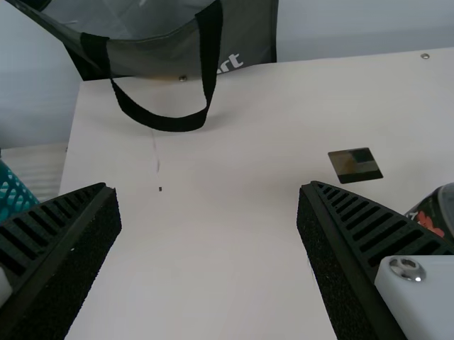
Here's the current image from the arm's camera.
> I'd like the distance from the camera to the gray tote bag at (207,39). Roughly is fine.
25 cm
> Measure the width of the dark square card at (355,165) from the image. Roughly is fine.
6 cm
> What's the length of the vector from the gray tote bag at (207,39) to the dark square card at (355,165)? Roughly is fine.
26 cm
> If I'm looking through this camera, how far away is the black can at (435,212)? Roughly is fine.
22 cm
